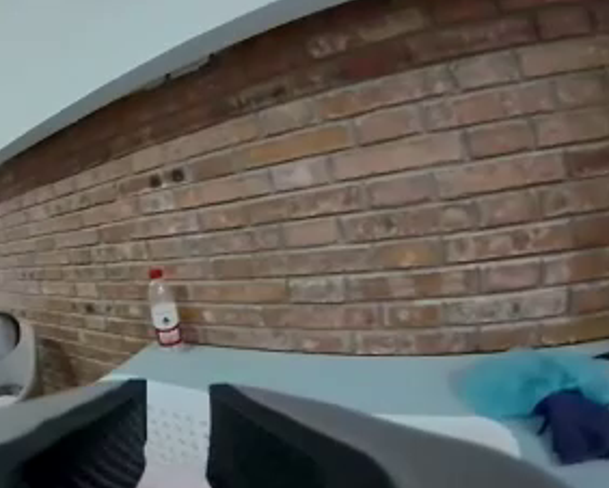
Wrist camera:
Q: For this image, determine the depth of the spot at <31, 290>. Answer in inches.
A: About 38.9 inches from the camera.
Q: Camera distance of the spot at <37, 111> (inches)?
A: Somewhere near 24.1 inches.
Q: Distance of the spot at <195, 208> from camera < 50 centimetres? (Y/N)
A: N
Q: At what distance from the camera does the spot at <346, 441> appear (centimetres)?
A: The depth is 7.9 centimetres.
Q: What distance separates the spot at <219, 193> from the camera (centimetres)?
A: That's 70.6 centimetres.
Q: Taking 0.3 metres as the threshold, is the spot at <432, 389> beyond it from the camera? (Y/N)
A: Y
